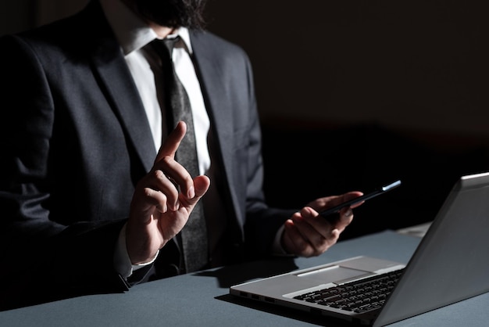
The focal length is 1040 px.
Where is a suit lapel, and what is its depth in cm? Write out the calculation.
Pixel: (216, 107)
Edge pixels: (199, 32), (241, 220)
Size in pixels = √((241 − 199)² + (220 − 32)²) = 193 px
Actual size ≈ 38.6 cm
Depth = focal length × actual size ÷ size in pixels = 1040 × 38.6 ÷ 193 = 208.0 cm
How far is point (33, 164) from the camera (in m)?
1.797
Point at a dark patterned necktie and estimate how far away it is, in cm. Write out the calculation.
Pixel: (184, 156)
Edge pixels: (168, 39), (198, 269)
Size in pixels = √((198 − 168)² + (269 − 39)²) = 232 px
Actual size ≈ 44.0 cm
Depth = focal length × actual size ÷ size in pixels = 1040 × 44.0 ÷ 232 = 197.2 cm
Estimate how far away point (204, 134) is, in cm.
206.0
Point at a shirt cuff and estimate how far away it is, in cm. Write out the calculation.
Pixel: (125, 258)
Edge pixels: (119, 233), (131, 274)
Size in pixels = √((131 − 119)² + (274 − 233)²) = 43 px
Actual size ≈ 6.7 cm
Depth = focal length × actual size ÷ size in pixels = 1040 × 6.7 ÷ 43 = 162.0 cm
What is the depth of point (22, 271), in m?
1.725
